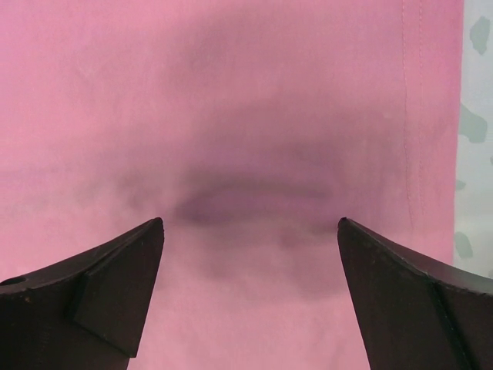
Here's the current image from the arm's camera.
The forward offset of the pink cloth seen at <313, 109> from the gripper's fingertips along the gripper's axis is 0.04 meters.
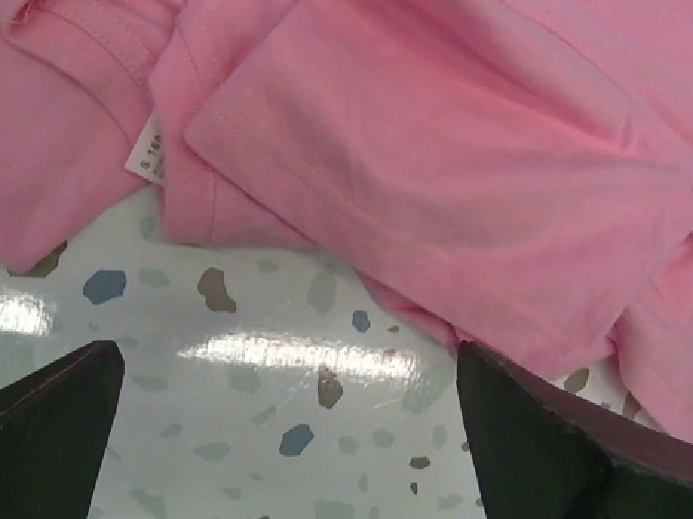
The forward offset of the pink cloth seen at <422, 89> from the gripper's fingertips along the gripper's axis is 0.12 meters.
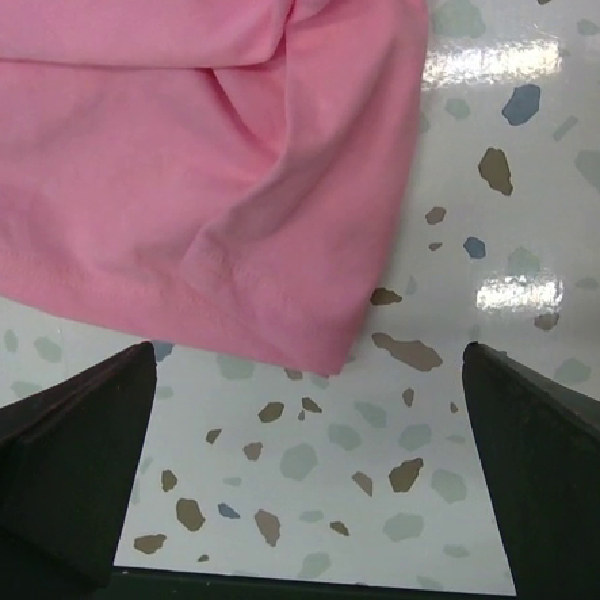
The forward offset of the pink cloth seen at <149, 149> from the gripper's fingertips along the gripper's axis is 0.11 meters.
